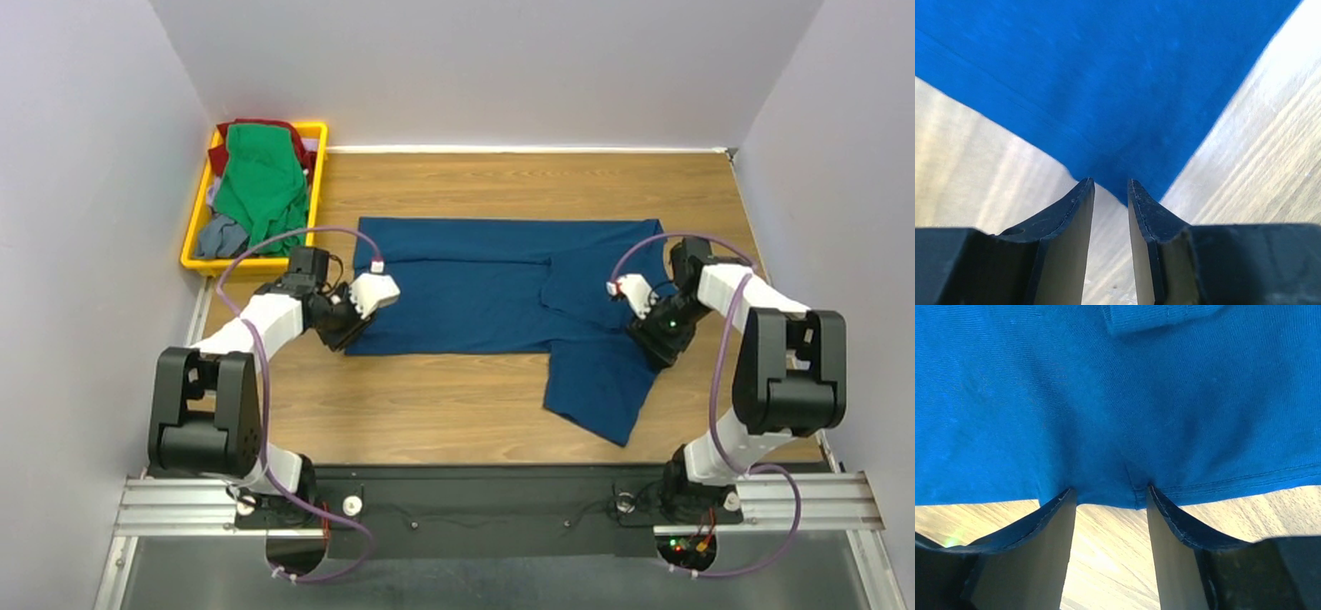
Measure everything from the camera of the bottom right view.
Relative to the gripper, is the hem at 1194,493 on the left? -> no
